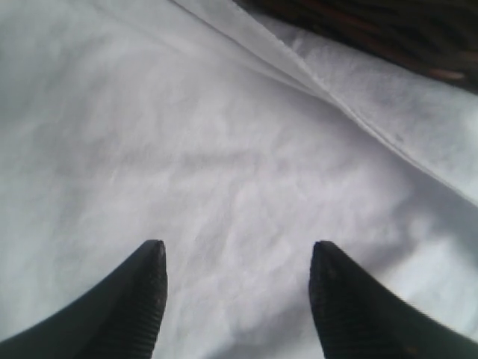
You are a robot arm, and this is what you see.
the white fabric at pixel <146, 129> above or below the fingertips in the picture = Above
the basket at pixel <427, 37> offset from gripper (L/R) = Right by 72 millimetres
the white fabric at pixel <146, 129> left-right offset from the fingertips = Left by 43 millimetres
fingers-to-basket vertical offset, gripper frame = Up by 68 millimetres
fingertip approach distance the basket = 44 millimetres
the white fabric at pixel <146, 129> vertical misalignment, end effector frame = Up by 25 millimetres
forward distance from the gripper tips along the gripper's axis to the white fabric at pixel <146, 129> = 75 millimetres
